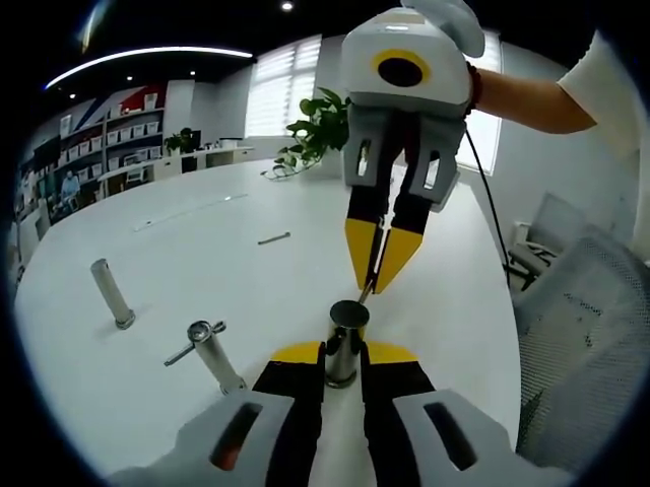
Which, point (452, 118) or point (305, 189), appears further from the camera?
point (305, 189)

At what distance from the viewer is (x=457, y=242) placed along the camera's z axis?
14.32 inches

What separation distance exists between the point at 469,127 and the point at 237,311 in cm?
244.8

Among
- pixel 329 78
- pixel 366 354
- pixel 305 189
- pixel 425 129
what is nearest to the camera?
pixel 366 354

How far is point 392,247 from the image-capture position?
14.0cm

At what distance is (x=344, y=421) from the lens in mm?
99

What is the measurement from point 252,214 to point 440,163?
338 millimetres

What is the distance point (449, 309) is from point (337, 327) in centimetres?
15.9

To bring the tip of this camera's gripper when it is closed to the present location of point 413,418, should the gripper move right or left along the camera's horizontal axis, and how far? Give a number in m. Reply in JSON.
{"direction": "right", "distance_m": 0.019}

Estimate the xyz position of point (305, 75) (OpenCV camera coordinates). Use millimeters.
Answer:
(-523, -2572, 2425)

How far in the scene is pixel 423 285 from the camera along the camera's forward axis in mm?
235

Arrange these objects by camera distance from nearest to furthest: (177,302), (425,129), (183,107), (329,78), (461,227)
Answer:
(425,129) < (177,302) < (461,227) < (329,78) < (183,107)

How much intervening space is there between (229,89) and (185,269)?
5.189 meters

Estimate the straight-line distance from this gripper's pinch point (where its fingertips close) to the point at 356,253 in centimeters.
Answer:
6.5

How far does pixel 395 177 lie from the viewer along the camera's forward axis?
38.65 inches

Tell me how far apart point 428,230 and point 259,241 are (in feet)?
1.010

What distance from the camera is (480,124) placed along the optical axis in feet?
5.203

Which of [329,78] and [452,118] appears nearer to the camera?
[452,118]

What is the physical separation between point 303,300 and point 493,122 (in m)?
2.455

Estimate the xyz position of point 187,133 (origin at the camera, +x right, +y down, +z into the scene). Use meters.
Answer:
(-2.482, -1.853, 2.464)

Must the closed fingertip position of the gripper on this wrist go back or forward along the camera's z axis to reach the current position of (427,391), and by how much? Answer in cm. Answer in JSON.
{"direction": "back", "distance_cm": 5.4}

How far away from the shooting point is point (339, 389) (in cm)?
12.0

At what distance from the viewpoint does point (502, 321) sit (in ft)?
0.596

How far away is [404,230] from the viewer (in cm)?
13.6

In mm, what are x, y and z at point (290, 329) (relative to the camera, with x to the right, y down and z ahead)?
(-40, 66, 162)

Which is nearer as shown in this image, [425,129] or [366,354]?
[366,354]

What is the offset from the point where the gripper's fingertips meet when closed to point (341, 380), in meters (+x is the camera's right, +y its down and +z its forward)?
(-0.002, 0.028, 0.004)
